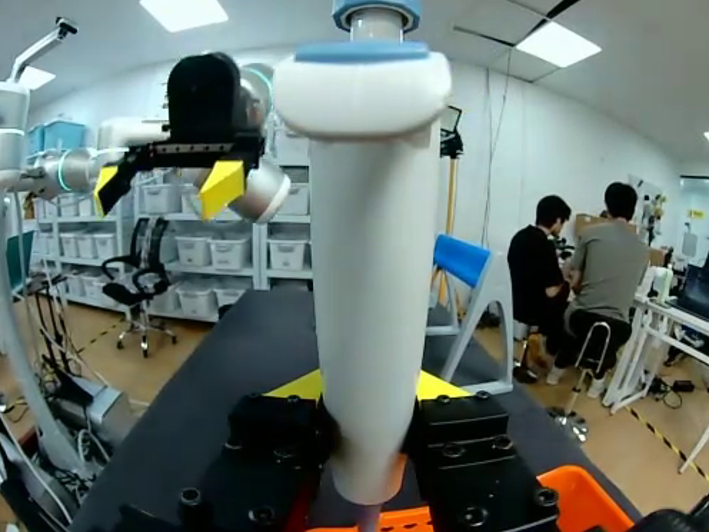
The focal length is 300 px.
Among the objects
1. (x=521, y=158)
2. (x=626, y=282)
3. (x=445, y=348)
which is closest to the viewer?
(x=445, y=348)

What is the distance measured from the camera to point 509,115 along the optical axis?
8.384ft

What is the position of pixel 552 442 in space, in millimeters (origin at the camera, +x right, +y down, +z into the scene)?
(303, 279, 335)

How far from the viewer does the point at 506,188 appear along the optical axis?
2.71 metres

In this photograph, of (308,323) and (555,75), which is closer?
(308,323)

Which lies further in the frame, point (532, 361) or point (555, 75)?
point (555, 75)

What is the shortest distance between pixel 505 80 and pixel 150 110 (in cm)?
376.3

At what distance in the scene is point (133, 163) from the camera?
203mm

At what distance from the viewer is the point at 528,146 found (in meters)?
2.63

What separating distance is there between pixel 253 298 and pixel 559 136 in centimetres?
348.7

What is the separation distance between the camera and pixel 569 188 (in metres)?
2.74

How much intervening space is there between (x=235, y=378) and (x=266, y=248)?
5.840 feet

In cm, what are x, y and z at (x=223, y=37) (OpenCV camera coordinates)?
(-125.0, -209.0, 200.6)

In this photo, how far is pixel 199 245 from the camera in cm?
212.4

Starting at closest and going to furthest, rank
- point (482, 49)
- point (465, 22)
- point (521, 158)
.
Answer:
point (465, 22) → point (482, 49) → point (521, 158)

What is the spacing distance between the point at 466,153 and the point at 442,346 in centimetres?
245.7

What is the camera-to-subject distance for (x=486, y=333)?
251.1 cm

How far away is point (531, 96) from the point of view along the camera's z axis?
250.7 cm

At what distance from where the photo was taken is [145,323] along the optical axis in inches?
75.78

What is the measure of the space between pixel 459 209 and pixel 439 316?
6.853ft

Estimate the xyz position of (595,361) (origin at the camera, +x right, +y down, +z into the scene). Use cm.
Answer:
(107.1, 43.7, 98.4)

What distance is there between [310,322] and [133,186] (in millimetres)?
2549

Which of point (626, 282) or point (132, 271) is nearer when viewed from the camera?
point (626, 282)
